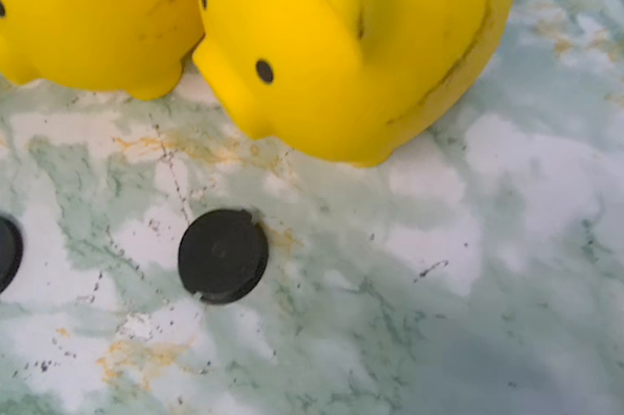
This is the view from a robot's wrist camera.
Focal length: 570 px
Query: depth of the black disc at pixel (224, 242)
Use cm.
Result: approximately 22.6 cm
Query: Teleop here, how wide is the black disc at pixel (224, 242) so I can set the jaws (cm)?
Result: approximately 3.5 cm
